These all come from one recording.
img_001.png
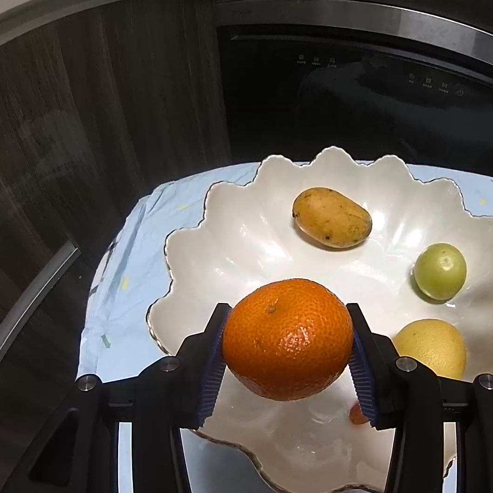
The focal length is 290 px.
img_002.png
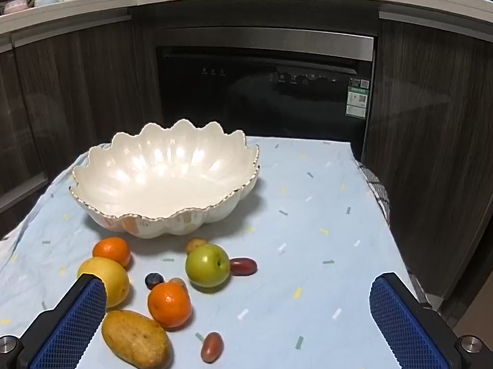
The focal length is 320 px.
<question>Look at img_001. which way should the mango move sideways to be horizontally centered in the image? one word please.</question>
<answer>left</answer>
